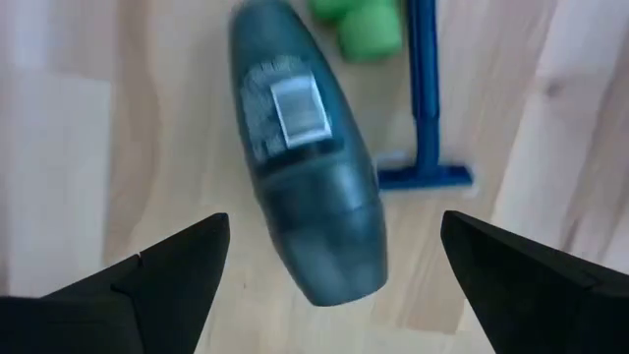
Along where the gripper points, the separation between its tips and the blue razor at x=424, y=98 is 4 cm.
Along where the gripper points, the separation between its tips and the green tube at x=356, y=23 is 3 cm.
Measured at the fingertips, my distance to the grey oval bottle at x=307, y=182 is 2 cm.
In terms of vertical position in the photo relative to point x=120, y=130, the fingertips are further down.
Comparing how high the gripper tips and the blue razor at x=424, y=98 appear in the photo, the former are lower.
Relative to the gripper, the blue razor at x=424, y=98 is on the right.
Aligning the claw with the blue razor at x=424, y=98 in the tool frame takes 3 cm to the right and 4 cm up.
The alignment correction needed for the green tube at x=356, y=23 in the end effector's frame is 1 cm to the right and 7 cm up.
